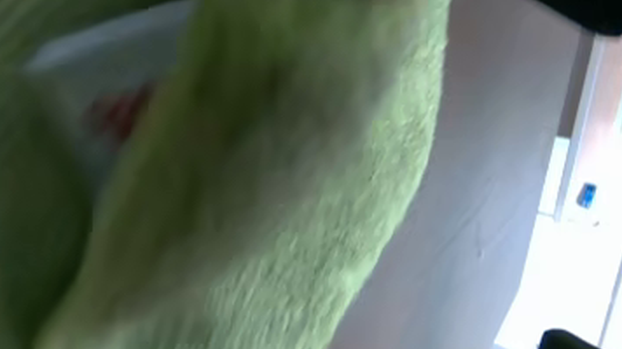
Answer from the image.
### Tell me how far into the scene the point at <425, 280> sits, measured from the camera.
33.8 cm

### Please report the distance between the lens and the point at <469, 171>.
36.6 cm

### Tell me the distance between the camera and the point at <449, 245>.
36.8 cm

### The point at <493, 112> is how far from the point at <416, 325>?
14.7 cm

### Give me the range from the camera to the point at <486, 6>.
30.5 cm

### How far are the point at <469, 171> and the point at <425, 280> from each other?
7.6 cm

